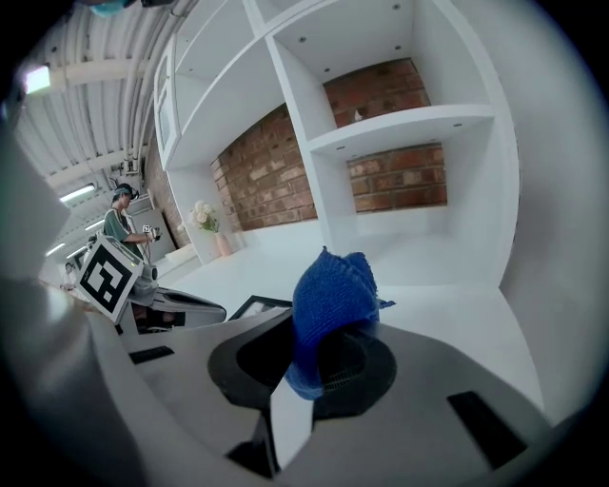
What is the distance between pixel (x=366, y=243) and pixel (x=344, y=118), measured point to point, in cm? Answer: 40.7 cm
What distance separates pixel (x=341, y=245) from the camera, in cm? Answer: 27.2 cm
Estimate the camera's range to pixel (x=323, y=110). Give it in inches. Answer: 10.1 in
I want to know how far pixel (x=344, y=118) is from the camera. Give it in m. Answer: 0.379 m
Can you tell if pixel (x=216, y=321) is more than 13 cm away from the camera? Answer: yep
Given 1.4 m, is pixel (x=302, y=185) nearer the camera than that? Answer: yep
